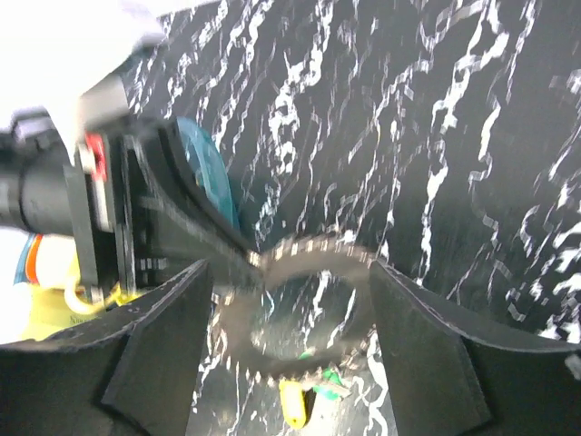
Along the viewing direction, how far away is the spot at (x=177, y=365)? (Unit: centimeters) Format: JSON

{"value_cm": 10.2}

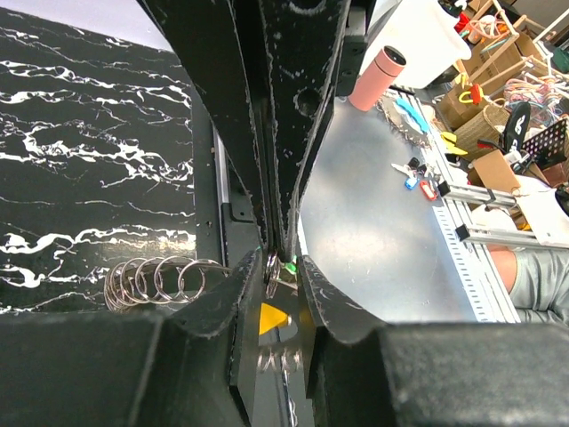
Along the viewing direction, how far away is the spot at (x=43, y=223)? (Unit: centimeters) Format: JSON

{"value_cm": 40.2}

